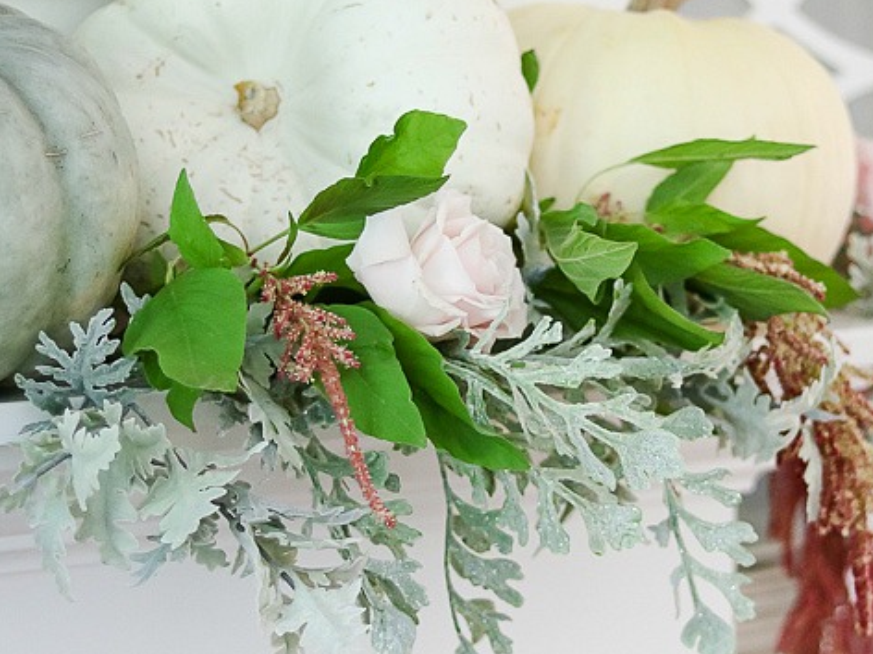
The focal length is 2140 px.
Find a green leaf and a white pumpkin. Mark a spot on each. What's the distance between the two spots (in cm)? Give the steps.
Green leaf: at (718, 152), depth ~ 118.3 cm
White pumpkin: at (306, 61), depth ~ 117.8 cm
Offset across the image ~ 23.3 cm
Depth offset = 118.3 - 117.8 = 0.5 cm
Distance = sqrt(offset across the image**2 + depth offset**2) = sqrt(23.3**2 + 0.5**2) = 23.3 cm
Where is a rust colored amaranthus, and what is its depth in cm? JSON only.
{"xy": [825, 531], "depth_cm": 121.8}
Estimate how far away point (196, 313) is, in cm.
103.9
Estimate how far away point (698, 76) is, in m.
1.264
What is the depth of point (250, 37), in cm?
118.6
